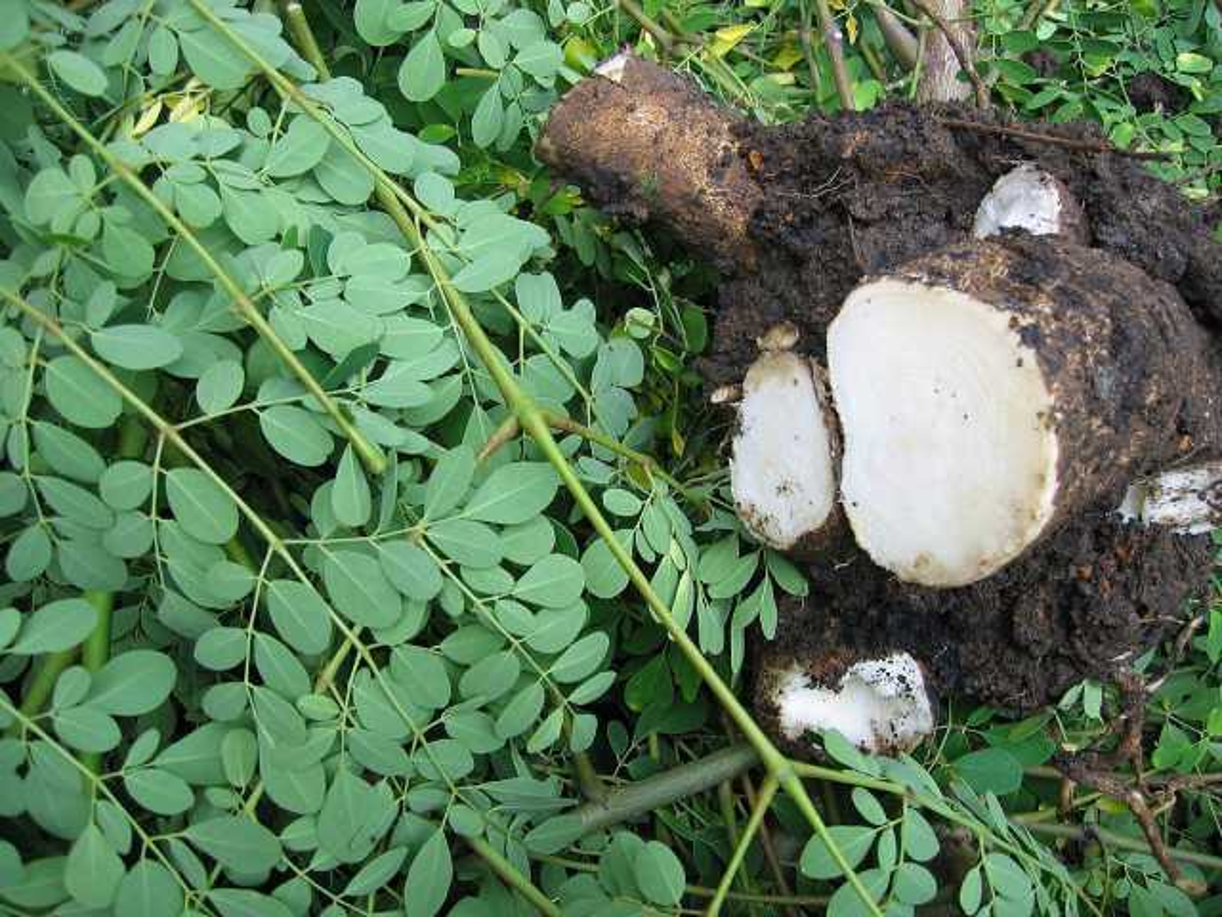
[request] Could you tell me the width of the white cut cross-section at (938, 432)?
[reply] 66 millimeters
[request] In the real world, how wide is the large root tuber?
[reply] 94 millimeters
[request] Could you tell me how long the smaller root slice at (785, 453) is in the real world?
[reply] 68 millimeters
